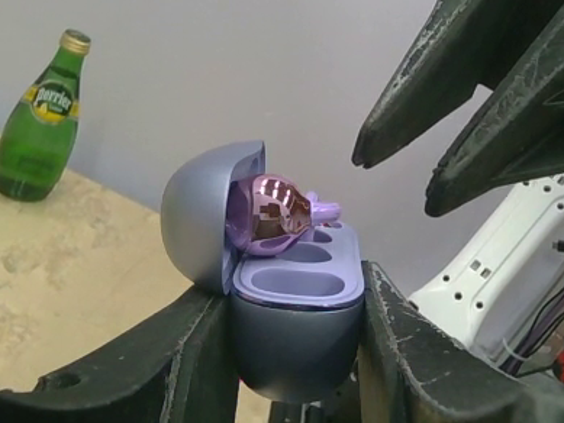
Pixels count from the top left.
Q: Less than 1m from the camera: is that where the surface at [15, 232] is? (Y/N)
A: Y
Q: How much is the distance from the surface at [108, 361] to the surface at [48, 152]? Reply in plain English.
A: The Euclidean distance from the surface at [108, 361] to the surface at [48, 152] measures 0.565m.
Q: Distance from camera: which is greater, the surface at [426, 299] or the surface at [239, 106]? Reply in plain English.
A: Comparing the surface at [239, 106] and the surface at [426, 299], the more distant object is the surface at [239, 106].
Q: Seen from the camera, which is farther off, the surface at [48, 152] or the surface at [366, 344]? Reply in plain English.
A: Of the surface at [48, 152] and the surface at [366, 344], the one sitting further away is the surface at [48, 152].
Q: How far is the surface at [302, 239] from where the picture was taken? Reply in plain English.
A: In this image, the depth of the surface at [302, 239] is roughly 0.129m.
Q: What's the range from the camera to the surface at [108, 361]? Reply in plain English.
A: The depth of the surface at [108, 361] is 0.084m.
